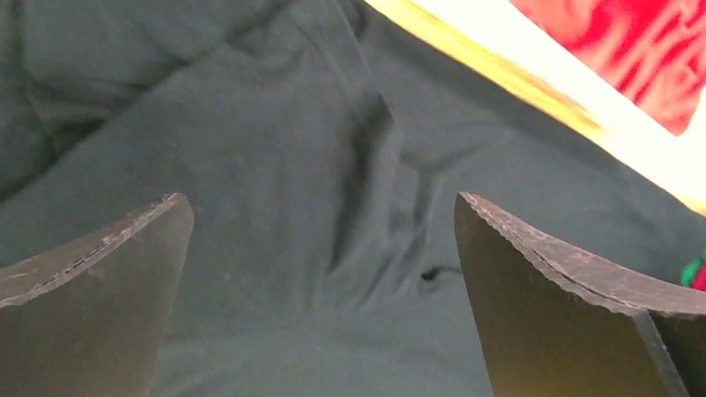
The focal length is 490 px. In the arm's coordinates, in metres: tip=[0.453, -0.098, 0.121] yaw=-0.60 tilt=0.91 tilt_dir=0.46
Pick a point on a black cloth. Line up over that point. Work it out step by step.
Black cloth: at (142, 49)
Spot straight below the gripper: (216, 161)
Error right in the image ≈ -0.031 m
Error up in the image ≈ 0.053 m
Image right, in the arm's axes = (cos(yaw), sin(yaw)) = (cos(-0.60), sin(-0.60)) = (0.825, -0.565)
Image up, in the arm's axes = (-sin(yaw), cos(yaw)) = (0.565, 0.825)
Move = error right * image right + error up * image up = -0.031 * (0.825, -0.565) + 0.053 * (0.565, 0.825) = (0.004, 0.061) m
Goal = tip + move = (0.453, -0.098) + (0.004, 0.061) = (0.457, -0.037) m
Distance to move = sqrt(0.004^2 + 0.061^2) = 0.061 m
Lined up before the move (within 0.02 m)? 0.061 >= 0.02, so no
